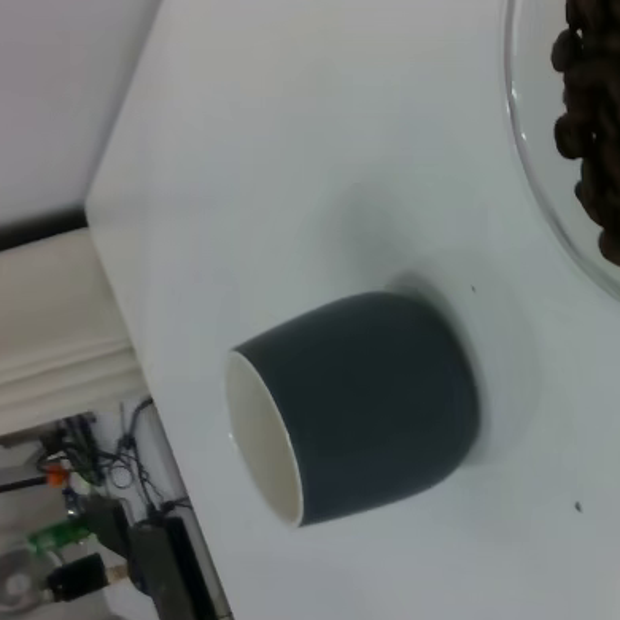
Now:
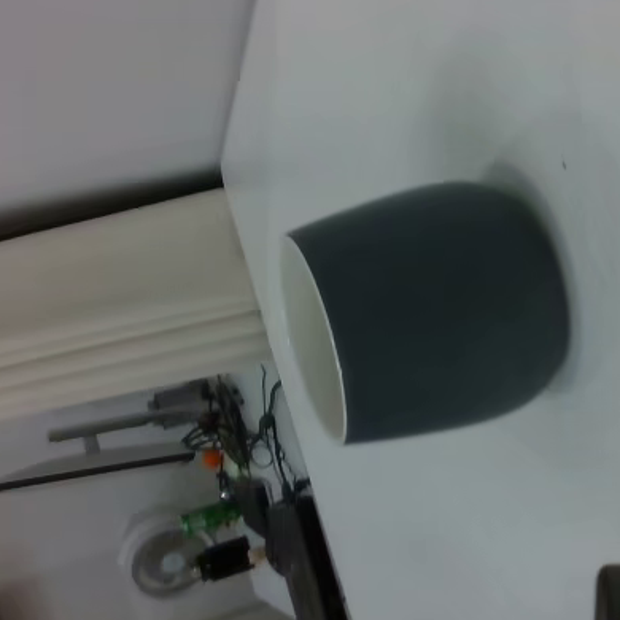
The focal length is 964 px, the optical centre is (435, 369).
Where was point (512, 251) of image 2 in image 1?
[430, 358]
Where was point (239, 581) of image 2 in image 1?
[92, 598]
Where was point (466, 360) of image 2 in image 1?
[397, 454]
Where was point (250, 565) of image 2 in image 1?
[106, 583]
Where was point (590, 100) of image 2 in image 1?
[495, 244]
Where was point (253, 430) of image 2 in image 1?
[109, 449]
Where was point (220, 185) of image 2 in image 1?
[84, 224]
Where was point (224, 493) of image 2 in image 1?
[72, 510]
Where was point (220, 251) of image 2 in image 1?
[90, 293]
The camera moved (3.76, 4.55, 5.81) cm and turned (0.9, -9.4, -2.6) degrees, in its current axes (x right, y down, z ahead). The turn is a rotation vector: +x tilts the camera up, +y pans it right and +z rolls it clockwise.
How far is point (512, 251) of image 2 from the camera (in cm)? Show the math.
Same point in image 1: (430, 358)
Lens distortion: small
Without the rotation = (430, 358) rotated by (-0.9, 9.4, 2.6) degrees = (590, 377)
Parallax in y = 377 − 251 = 126 px
Pixels from centre = 377 − 369 = 8 px
Depth = (focal length × move down − pixels from centre × move ahead) ÷ parallax = (964 × 4.55 − 8 × 5.81) ÷ 126 = (4386.2 − 46.48) ÷ 126 = 4339.72 ÷ 126 = 34.4 cm
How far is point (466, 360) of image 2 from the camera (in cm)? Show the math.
Same point in image 1: (397, 454)
Lens distortion: small
Without the rotation = (397, 454) rotated by (-0.9, 9.4, 2.6) degrees = (552, 472)
Parallax in y = 472 − 360 = 112 px
Pixels from centre = 472 − 369 = 103 px
Depth = (focal length × move down − pixels from centre × move ahead) ÷ parallax = (964 × 4.55 − 103 × 5.81) ÷ 112 = (4386.2 − 598.43) ÷ 112 = 3787.77 ÷ 112 = 33.8 cm
